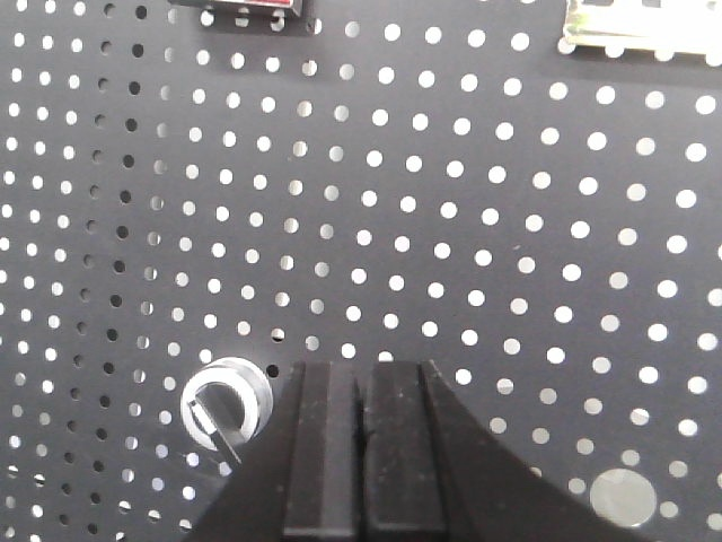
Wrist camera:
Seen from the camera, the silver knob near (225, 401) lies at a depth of 236 mm.
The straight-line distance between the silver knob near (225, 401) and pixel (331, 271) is 70 mm.
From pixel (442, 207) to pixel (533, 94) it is 54 mm.
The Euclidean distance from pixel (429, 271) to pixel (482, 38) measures 92 mm.
